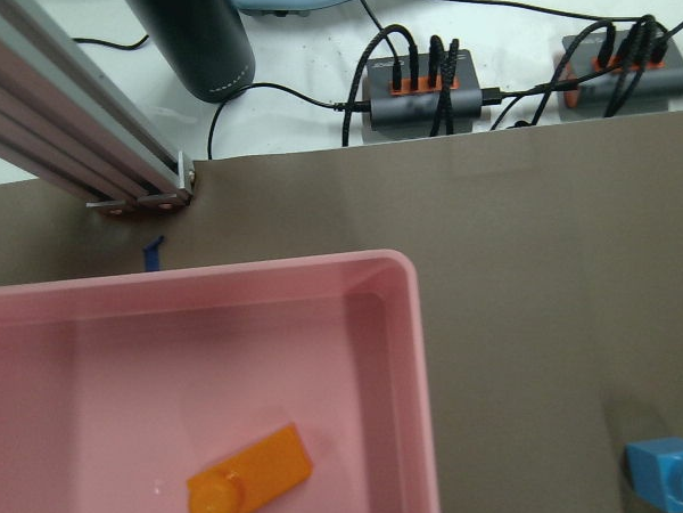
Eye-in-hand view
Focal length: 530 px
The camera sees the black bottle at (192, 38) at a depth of 15.5 inches.
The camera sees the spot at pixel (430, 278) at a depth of 13.8 inches.
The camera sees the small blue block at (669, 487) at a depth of 11.3 inches.
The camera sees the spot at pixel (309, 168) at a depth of 14.4 inches.
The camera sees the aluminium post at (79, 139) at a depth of 9.9 inches.
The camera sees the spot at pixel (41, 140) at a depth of 9.7 inches.
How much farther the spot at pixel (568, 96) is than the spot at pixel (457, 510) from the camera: 5.3 inches.
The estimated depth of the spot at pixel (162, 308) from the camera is 13.6 inches.
